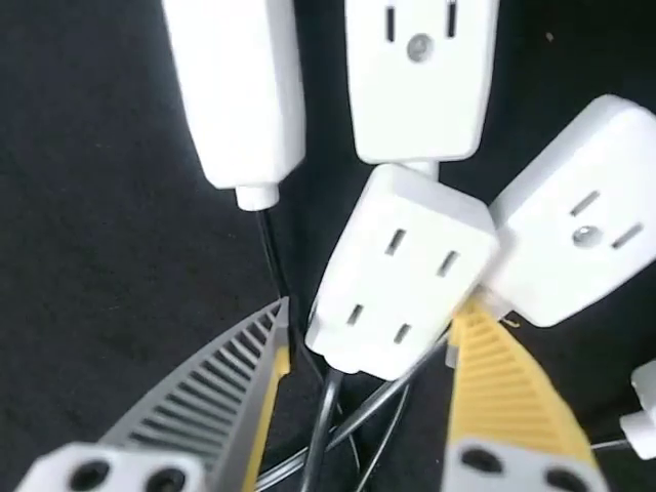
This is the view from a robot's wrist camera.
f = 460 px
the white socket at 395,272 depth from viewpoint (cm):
10.0
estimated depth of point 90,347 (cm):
15.1
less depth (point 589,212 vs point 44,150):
point 589,212
